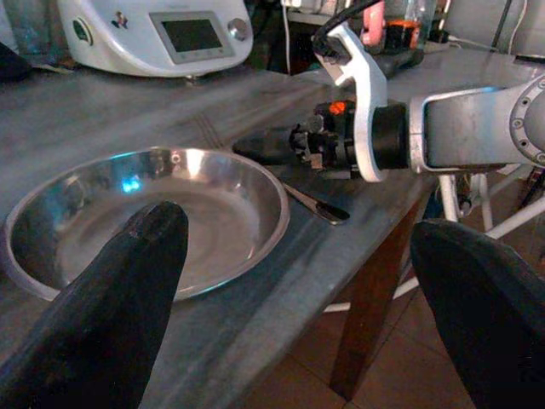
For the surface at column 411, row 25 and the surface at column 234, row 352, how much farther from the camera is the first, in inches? 22.9 in
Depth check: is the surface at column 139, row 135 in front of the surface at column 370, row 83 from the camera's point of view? no
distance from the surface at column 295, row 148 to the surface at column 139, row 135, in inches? 7.6 in
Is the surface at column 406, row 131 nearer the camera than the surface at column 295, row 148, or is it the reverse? the surface at column 406, row 131
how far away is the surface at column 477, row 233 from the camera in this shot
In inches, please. 3.1 in
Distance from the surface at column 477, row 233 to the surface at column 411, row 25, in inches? 31.8 in
